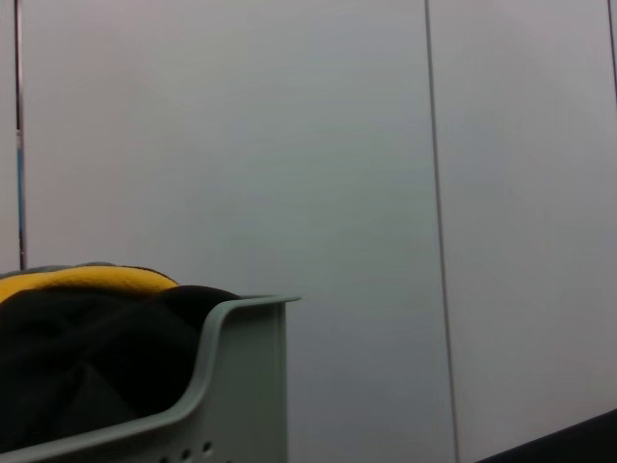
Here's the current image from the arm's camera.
**which one closer to camera, the spot at [223, 419] or the spot at [380, 212]?**
The spot at [223, 419].

**Tell me the distance between the spot at [380, 212] and the spot at [357, 148].**
7.1 centimeters.

**Can you tell how far the spot at [357, 148] is from the camera?**
60.2 centimeters.

**How far away from the viewer does the spot at [183, 231] sit?**
49.8 centimeters.

**distance from camera to the spot at [408, 298]?**
62.3 centimeters.

**What depth would a depth sensor at the camera report for the spot at [342, 253]?**
58.3 centimeters.

